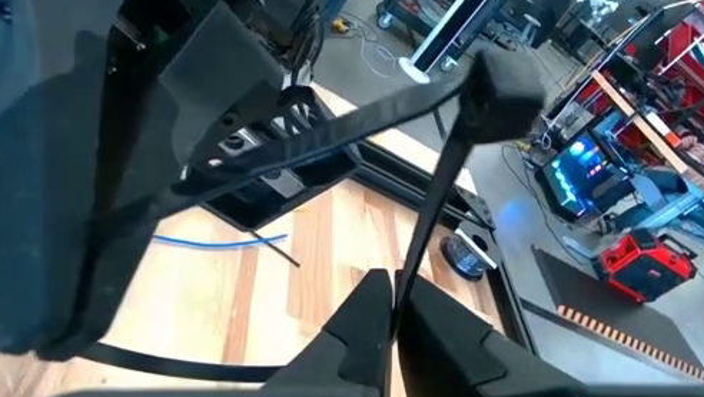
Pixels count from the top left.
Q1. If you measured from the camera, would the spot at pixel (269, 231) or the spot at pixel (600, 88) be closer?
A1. spot at pixel (269, 231)

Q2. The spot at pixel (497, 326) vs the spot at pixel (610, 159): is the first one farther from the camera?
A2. No.

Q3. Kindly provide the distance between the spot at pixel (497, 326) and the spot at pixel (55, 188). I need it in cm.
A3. 51.4

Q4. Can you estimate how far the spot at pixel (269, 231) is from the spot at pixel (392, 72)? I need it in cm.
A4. 298.2

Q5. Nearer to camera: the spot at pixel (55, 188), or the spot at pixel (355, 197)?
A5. spot at pixel (55, 188)

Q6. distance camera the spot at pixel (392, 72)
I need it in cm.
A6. 323.5

